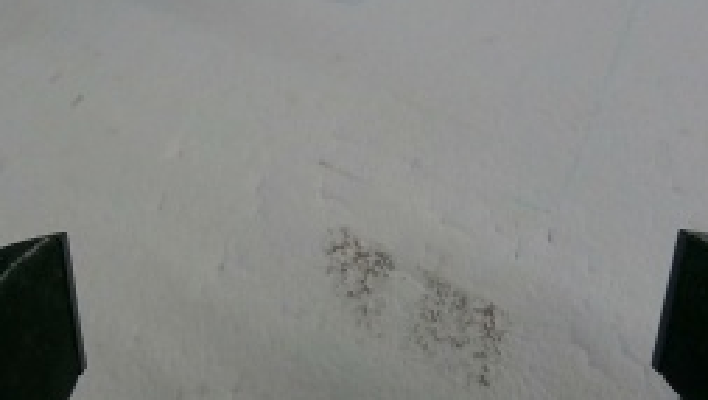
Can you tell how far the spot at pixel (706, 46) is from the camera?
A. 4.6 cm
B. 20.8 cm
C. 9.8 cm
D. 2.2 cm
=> B. 20.8 cm
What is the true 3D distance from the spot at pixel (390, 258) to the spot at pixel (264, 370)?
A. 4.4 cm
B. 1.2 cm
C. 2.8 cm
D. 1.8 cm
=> A. 4.4 cm
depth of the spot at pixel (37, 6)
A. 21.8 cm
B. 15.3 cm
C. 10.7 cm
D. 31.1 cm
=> A. 21.8 cm
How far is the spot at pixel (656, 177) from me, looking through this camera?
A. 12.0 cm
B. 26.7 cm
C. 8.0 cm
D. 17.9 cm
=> D. 17.9 cm
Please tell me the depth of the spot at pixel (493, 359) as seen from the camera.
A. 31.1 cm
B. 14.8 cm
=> B. 14.8 cm
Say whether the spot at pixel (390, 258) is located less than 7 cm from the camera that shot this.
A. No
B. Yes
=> A. No
